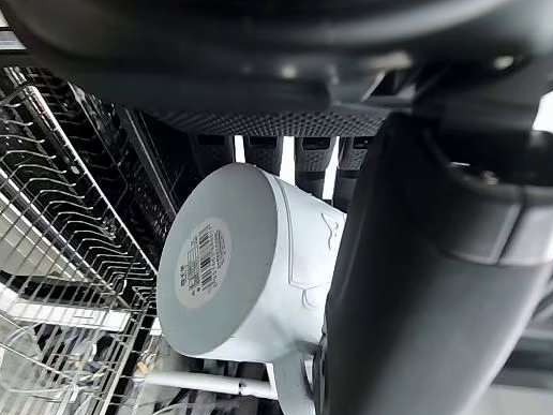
The surface at 20,59 further away than the surface at 445,154? Write 1 for yes and 0 for no.
Answer: 1
Need to know how much deeper the cup at pixel 240,277 is than the surface at 328,74. Round it.
Answer: 0.05 m
